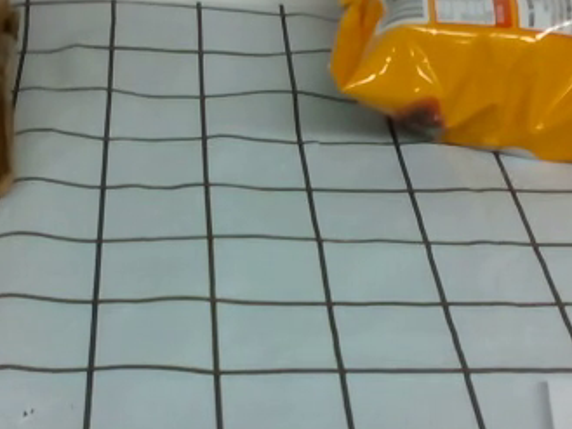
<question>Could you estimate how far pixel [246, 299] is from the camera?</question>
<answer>44.3 cm</answer>
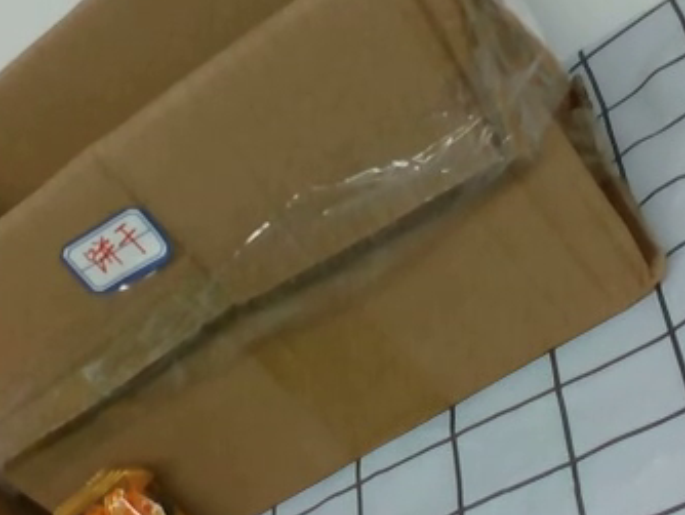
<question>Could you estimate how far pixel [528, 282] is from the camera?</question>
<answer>48.6 cm</answer>
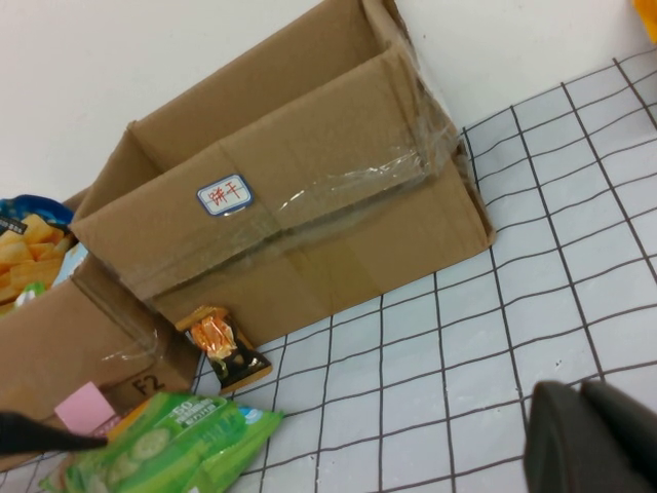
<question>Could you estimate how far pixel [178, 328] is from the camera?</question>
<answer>53.9 cm</answer>
